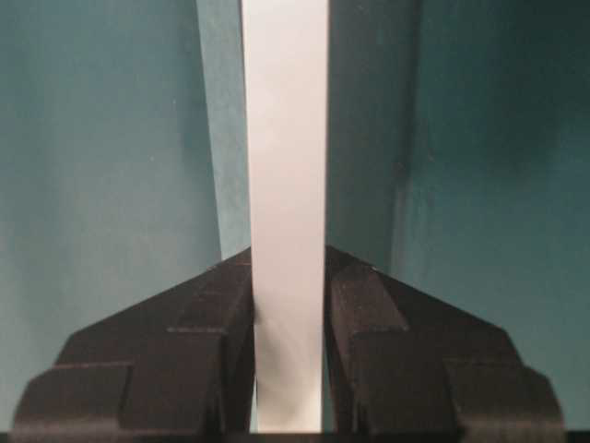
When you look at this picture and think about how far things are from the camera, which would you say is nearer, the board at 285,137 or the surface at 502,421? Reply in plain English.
Weighing the board at 285,137 against the surface at 502,421 for camera distance, the nearer is the surface at 502,421.
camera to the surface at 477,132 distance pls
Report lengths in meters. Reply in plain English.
The camera depth at the surface at 477,132 is 0.181 m.
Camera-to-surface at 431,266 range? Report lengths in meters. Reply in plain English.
Along the camera's viewing axis, the surface at 431,266 is 0.199 m out.
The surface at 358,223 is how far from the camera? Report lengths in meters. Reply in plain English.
The camera depth at the surface at 358,223 is 0.194 m.
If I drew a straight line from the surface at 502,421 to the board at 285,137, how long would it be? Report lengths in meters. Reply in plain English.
The distance separating the surface at 502,421 and the board at 285,137 is roughly 0.062 m.
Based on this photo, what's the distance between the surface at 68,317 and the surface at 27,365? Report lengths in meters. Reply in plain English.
The direct distance between the surface at 68,317 and the surface at 27,365 works out to 0.028 m.
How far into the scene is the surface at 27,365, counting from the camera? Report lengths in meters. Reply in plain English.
Looking through the camera, the surface at 27,365 is about 0.220 m away.
